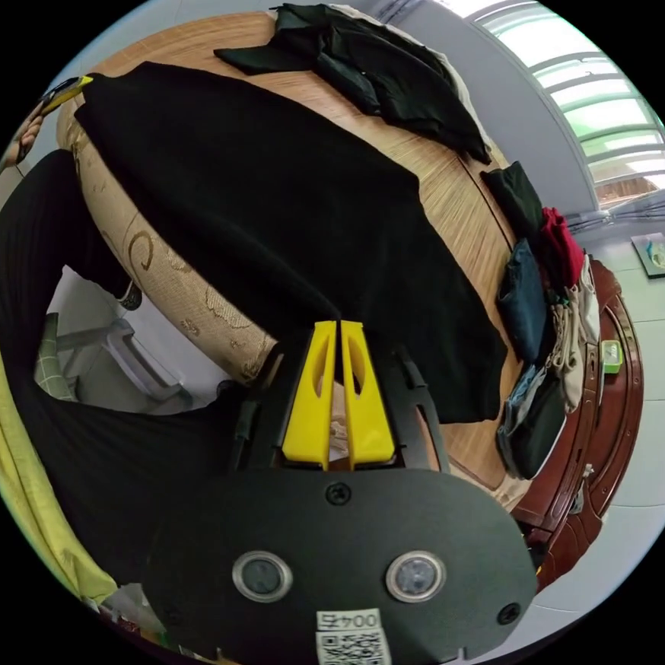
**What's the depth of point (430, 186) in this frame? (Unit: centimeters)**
Approximately 45.5 centimeters

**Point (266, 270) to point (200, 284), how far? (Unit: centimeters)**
Approximately 8.9 centimeters

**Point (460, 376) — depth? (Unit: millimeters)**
Approximately 384 millimeters

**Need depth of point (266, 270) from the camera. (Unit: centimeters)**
Approximately 23.2 centimeters

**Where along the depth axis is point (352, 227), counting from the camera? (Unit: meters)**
Approximately 0.295 meters

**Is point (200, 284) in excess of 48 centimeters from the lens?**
No

